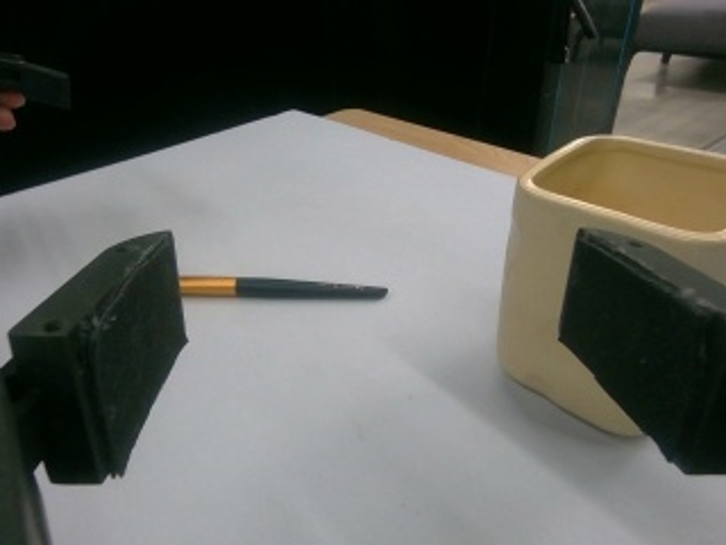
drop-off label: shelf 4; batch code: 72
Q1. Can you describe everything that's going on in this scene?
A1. Two black gripper jaws reach over a white surface, with a slim dark and gold brush-like tool lying between them and a cream-colored ceramic container on the right. The background is mostly dark, with a piece of grey furniture at the upper right. At the upper left edge, fingertips can be seen near a dark object.

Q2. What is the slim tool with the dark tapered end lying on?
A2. It is lying on the white surface.

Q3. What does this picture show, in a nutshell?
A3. It shows a robot gripper's view of a tabletop with a slender brush-like tool and a cream-colored container.

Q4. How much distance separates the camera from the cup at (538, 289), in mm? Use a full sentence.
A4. The cup at (538, 289) appears at a camera distance of 216 mm.

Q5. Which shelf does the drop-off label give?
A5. Shelf 4

